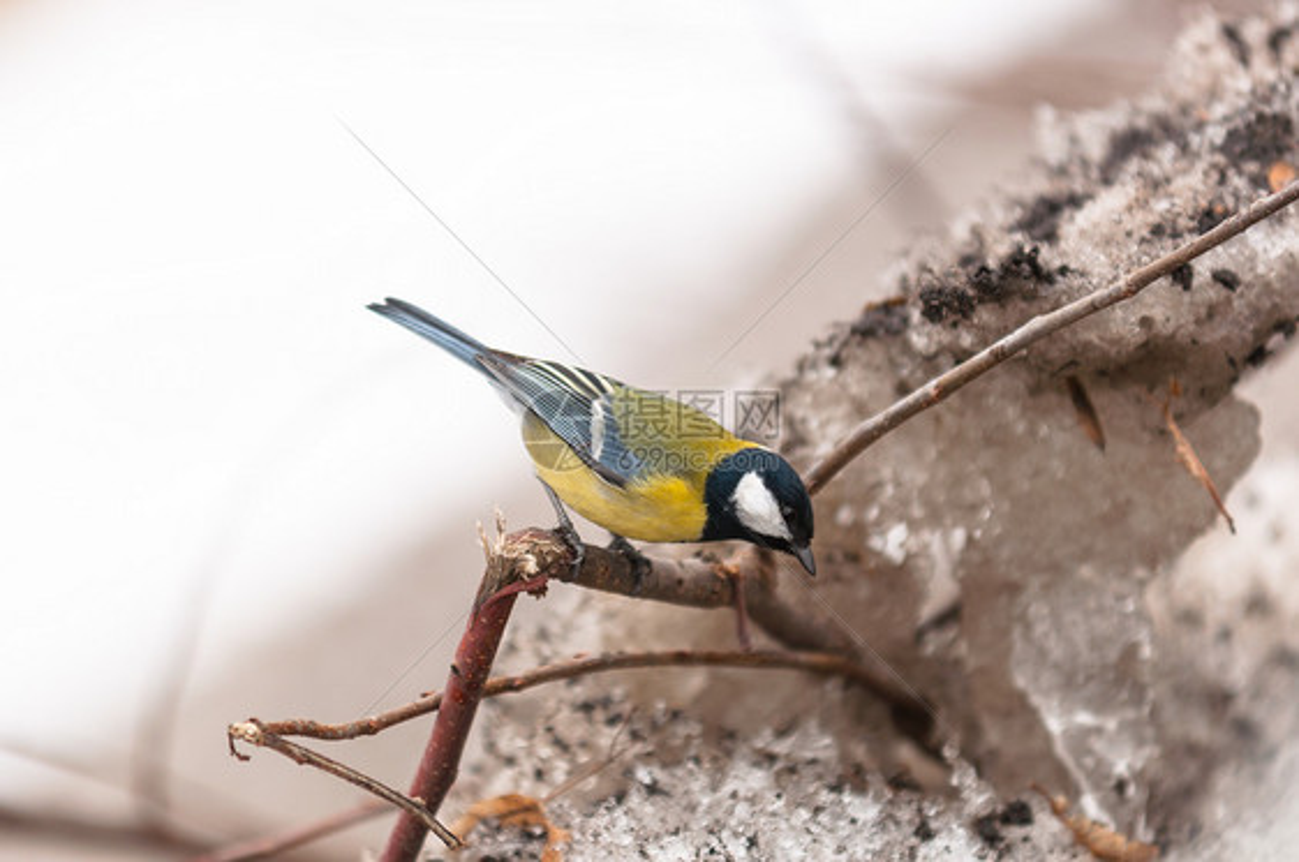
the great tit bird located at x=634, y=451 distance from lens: 21.6 inches.
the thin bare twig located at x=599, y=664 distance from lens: 18.2 inches.
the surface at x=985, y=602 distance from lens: 20.4 inches.
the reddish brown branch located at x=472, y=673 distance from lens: 16.9 inches.
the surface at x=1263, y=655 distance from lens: 21.9 inches.
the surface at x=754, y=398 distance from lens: 21.7 inches.
